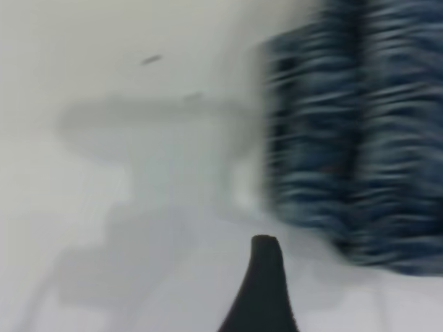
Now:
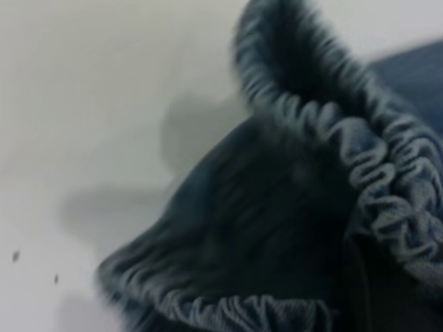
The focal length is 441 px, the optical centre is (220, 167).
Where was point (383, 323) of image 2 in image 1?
on the gripper
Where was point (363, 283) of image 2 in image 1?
on the gripper
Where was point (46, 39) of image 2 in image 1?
out of view
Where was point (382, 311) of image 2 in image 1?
on the gripper
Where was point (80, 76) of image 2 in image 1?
out of view
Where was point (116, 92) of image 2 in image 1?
out of view
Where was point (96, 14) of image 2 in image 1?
out of view
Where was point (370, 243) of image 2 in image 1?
on the gripper
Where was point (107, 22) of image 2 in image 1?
out of view
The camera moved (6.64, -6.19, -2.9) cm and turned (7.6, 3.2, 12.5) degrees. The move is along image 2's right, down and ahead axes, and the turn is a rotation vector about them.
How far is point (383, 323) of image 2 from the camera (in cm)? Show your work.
In image 1: it moves with the camera, so can't triangulate
Estimated depth ≈ 8.3 cm
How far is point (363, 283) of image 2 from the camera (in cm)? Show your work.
In image 1: it moves with the camera, so can't triangulate
Estimated depth ≈ 9.8 cm
